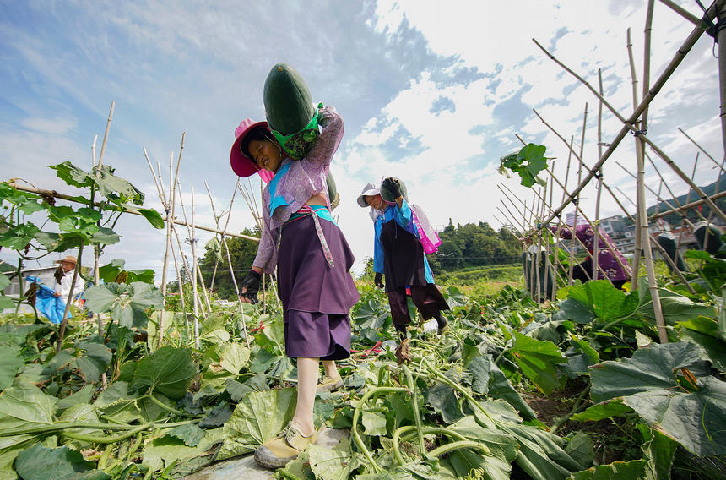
The image puts the large green winter melon located at column 287, row 100 at a depth of 5.2 ft.
Seen from the camera, the beige sneaker located at column 283, row 447 lies at a depth of 4.5 ft.
From the image, the width of the woman carrying winter melon located at column 301, row 266 is estimated at 1.6 ft.
Of the dark trousers located at column 419, row 300 and the woman carrying winter melon located at column 301, row 266, the more remote from the camera is the dark trousers.
